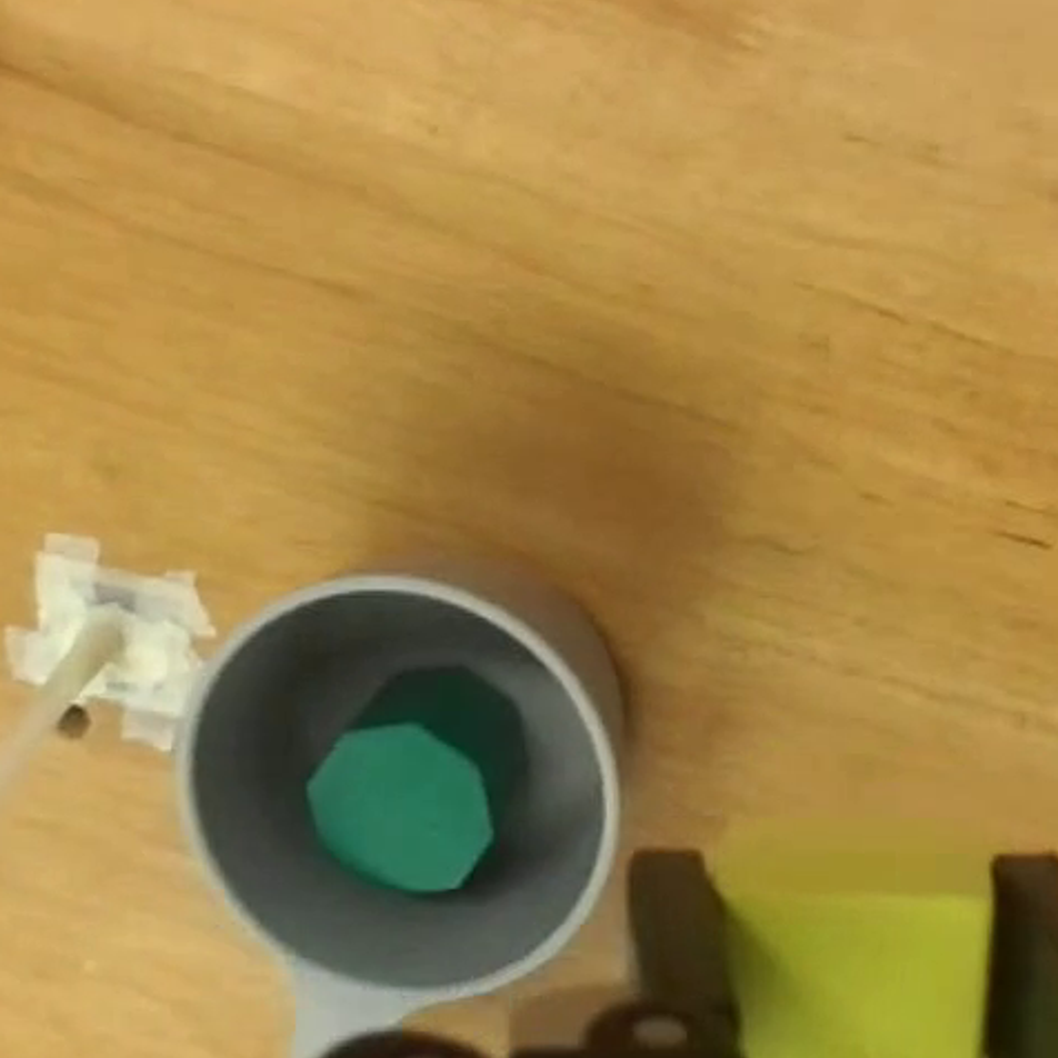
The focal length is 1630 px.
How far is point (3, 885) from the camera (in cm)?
39.7
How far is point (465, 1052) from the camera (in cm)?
12.2
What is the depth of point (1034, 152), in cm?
30.1
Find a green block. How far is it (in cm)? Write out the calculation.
Pixel: (412, 783)
Edges: (358, 873), (490, 688)
Apparent size = √((490 − 358)² + (873 − 688)²) = 227 px
Actual size ≈ 4.8 cm
Distance = focal length × actual size / apparent size = 1630 × 4.8 / 227 = 34.5 cm
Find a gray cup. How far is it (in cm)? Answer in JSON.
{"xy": [381, 950], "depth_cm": 32.8}
